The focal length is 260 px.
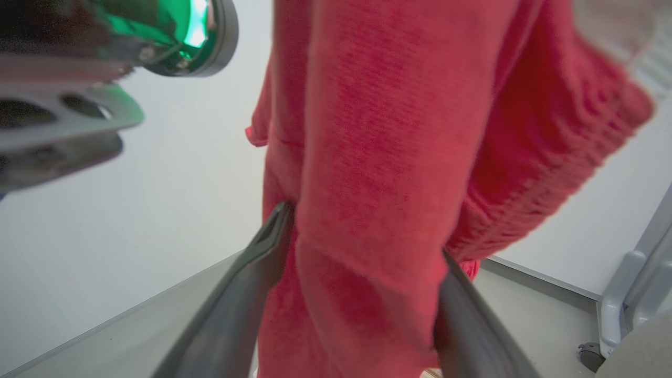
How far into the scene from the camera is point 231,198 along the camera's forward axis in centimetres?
79.0

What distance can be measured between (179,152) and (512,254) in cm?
98.8

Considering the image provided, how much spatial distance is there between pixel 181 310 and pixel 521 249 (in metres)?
0.98

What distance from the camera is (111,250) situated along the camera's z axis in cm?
54.4

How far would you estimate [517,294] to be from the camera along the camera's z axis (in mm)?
771

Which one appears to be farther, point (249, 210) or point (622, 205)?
point (249, 210)

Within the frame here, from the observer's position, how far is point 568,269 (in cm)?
68.4

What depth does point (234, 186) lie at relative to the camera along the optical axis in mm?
786

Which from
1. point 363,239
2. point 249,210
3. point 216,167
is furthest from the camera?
point 249,210

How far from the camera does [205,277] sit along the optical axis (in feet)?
2.62

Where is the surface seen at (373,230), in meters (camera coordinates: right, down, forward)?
(0.011, 0.012, 0.072)

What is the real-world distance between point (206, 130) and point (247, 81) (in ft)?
0.59

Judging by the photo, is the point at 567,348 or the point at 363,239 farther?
the point at 567,348

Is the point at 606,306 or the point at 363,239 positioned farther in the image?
the point at 606,306

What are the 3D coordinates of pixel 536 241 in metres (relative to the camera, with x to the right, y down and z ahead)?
(0.574, 0.149, 0.715)

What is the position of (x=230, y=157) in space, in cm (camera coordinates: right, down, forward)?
(-30.5, -9.1, 74.9)

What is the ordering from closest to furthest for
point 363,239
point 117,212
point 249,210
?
point 363,239 < point 117,212 < point 249,210

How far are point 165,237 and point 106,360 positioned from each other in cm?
29.7

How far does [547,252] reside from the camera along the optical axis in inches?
27.79

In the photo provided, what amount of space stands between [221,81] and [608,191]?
99.4cm

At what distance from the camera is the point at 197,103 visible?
642mm

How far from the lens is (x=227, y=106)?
69.7cm
